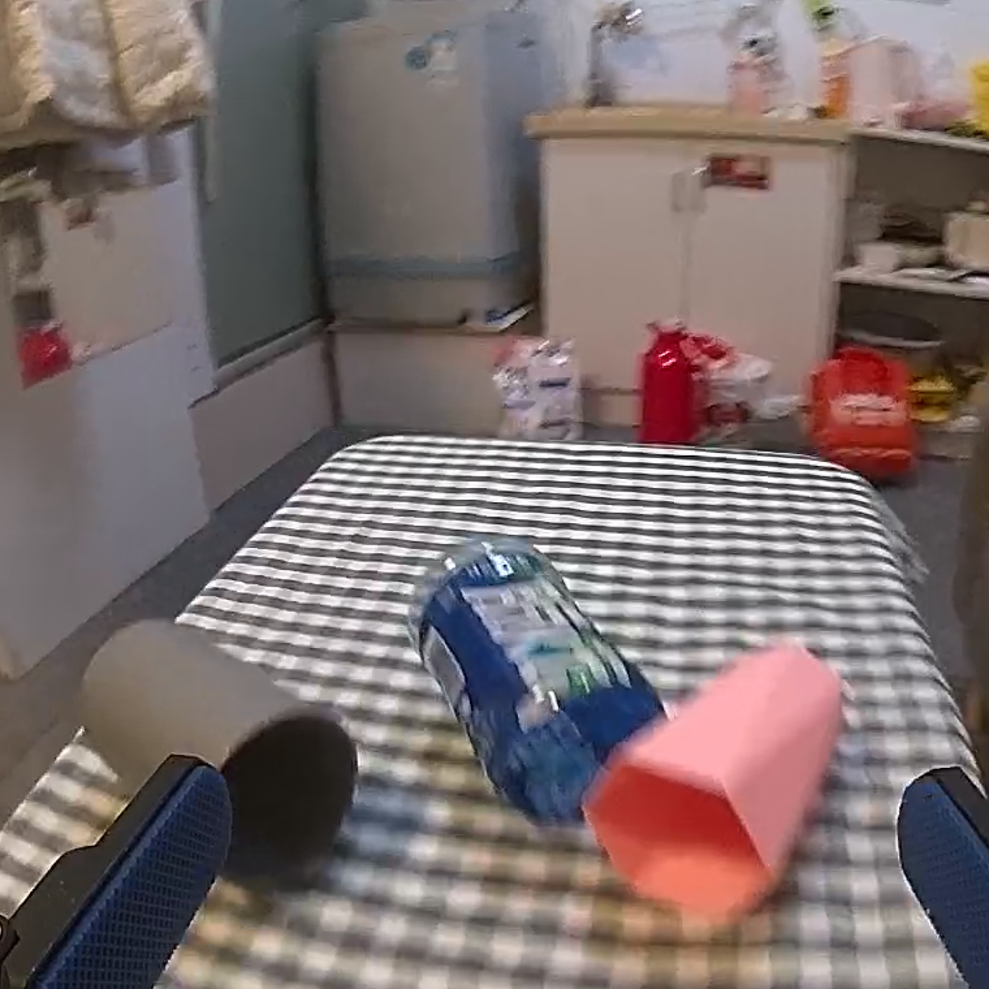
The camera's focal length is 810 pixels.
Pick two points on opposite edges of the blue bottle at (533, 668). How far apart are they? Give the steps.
Real size: about 5.9 cm
Edge pixels: (464, 727), (589, 621)
Size in the image = sqrt((589 - 464)^2 + (727 - 621)^2) = 164 px
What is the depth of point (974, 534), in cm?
99.1
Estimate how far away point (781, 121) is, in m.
1.619
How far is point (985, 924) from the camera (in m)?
0.077
